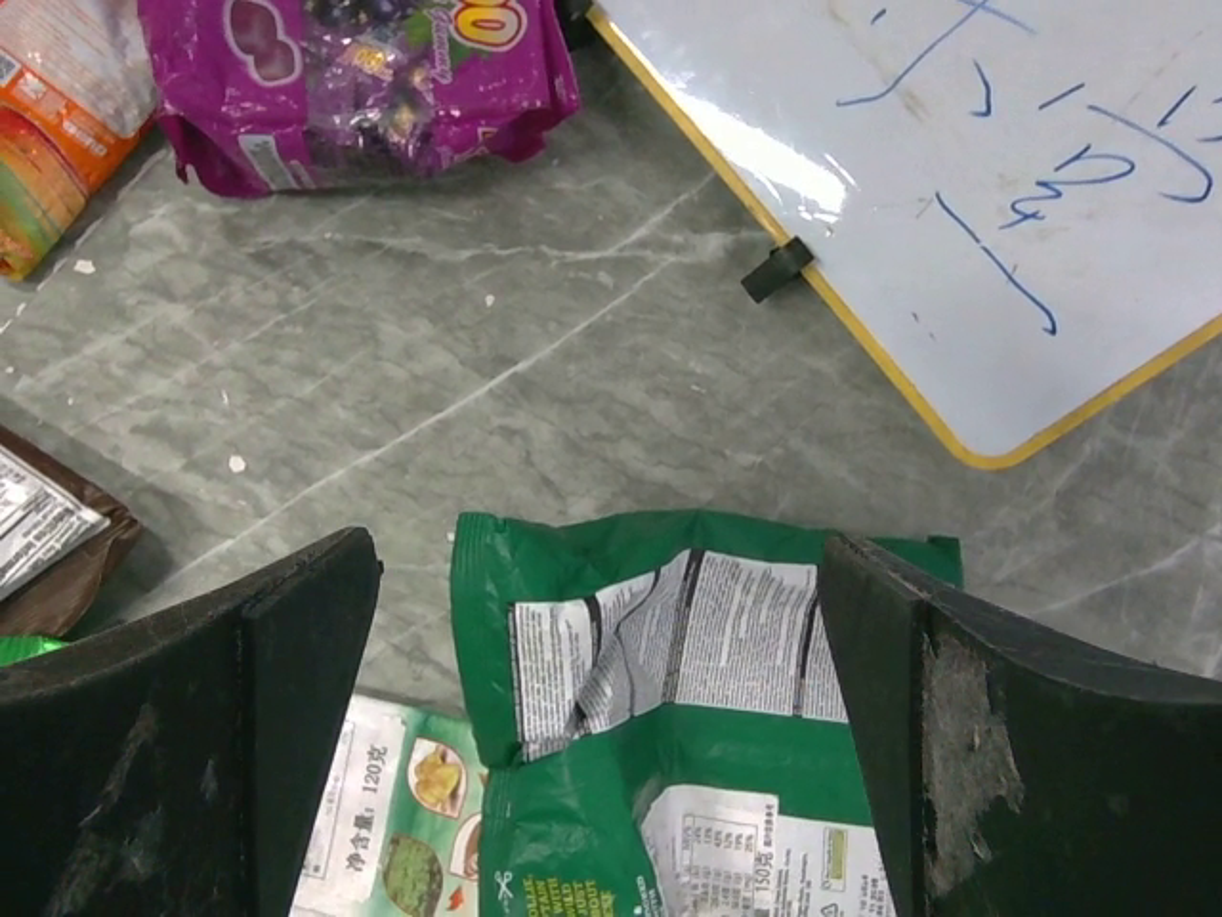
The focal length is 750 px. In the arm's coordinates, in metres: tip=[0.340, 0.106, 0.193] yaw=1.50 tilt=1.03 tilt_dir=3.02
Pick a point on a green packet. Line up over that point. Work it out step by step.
Green packet: pixel (655, 705)
Where the gripper would land: (590, 549)
Gap right in the picture ≈ 0.026 m
Gap up in the picture ≈ -0.056 m
Picture right, in the arm's axes = (cos(yaw), sin(yaw)) = (cos(1.50), sin(1.50)) = (0.071, 0.997)
Picture up, in the arm's axes = (-sin(yaw), cos(yaw)) = (-0.997, 0.071)
Move = gap right × picture right + gap up × picture up = 0.026 × (0.071, 0.997) + (-0.056) × (-0.997, 0.071) = (0.058, 0.022) m
Target = tip + move = (0.340, 0.106) + (0.058, 0.022) = (0.398, 0.128) m
Length of the move = √(0.058² + 0.022²) = 0.062 m
Lined up already (within 0.02 m)? 0.062 ≥ 0.02, so no
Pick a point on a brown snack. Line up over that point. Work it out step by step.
Brown snack: pixel (48, 606)
Where the gripper would land: (590, 549)
Gap right in the picture ≈ -0.206 m
Gap up in the picture ≈ -0.022 m
Picture right, in the arm's axes = (cos(yaw), sin(yaw)) = (cos(1.50), sin(1.50)) = (0.071, 0.997)
Picture up, in the arm's axes = (-sin(yaw), cos(yaw)) = (-0.997, 0.071)
Move = gap right × picture right + gap up × picture up = -0.206 × (0.071, 0.997) + (-0.022) × (-0.997, 0.071) = (0.007, -0.207) m
Target = tip + move = (0.340, 0.106) + (0.007, -0.207) = (0.347, -0.101) m
Length of the move = √(0.007² + (-0.207)²) = 0.207 m
Lined up already (within 0.02 m)? 0.207 ≥ 0.02, so no
